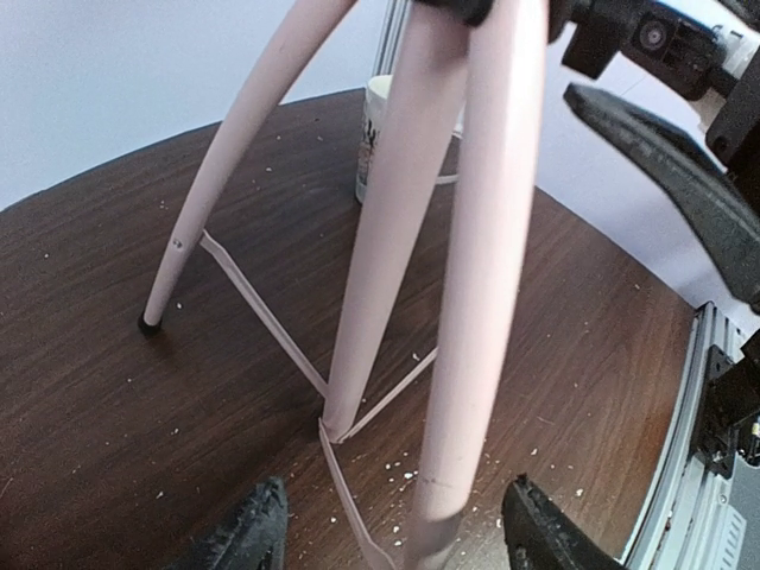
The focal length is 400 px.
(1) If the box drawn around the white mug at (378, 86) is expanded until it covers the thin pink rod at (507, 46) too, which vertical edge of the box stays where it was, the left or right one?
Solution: Left
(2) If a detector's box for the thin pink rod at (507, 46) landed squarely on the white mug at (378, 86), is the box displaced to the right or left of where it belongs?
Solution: Left
